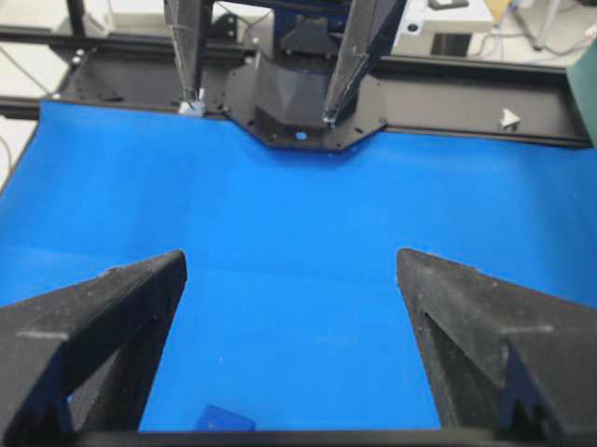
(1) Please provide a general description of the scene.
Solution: A bright blue surface fills most of the view, with a dark frame running along its far side. A small blue object is visible near the bottom edge, between dark gripper parts that extend into the photo from either side. Beyond the frame, there is a pale background with some cables and other equipment.
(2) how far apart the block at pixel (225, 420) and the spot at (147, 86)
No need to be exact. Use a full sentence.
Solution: The 3D distance between the block at pixel (225, 420) and the spot at (147, 86) comes to 50 centimeters.
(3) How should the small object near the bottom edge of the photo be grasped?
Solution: Gently, by its opposite sides.
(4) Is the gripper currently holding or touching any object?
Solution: The gripper does not appear to be holding anything.
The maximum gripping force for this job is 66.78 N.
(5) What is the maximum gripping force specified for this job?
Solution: The maximum gripping force specified is 66.78 N.
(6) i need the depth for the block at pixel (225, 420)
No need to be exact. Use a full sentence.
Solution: The distance between the lens and the block at pixel (225, 420) is 44 centimeters.
